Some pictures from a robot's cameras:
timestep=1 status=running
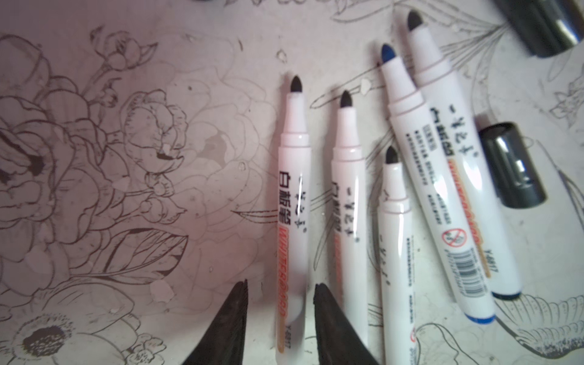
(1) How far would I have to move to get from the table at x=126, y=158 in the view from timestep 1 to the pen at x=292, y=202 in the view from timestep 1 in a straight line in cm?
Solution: 7.3
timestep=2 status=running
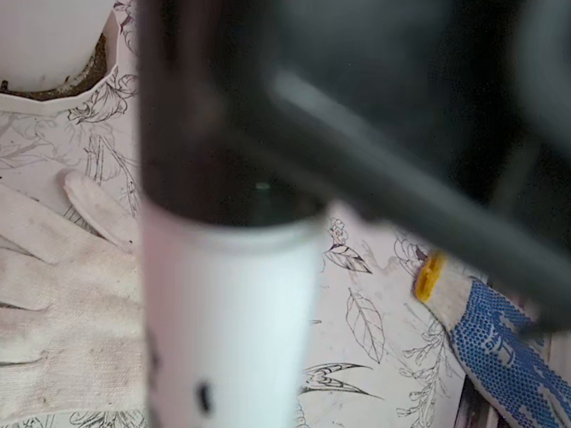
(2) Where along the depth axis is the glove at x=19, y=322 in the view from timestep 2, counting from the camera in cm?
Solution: 23.9
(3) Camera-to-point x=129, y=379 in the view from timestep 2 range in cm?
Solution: 26.4
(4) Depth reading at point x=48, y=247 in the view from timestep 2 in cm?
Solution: 26.6
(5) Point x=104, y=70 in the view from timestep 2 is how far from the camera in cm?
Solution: 35.9
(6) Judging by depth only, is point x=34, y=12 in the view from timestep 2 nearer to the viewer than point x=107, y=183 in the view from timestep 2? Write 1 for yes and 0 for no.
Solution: 1
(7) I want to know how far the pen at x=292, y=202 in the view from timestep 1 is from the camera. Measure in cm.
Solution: 8.4
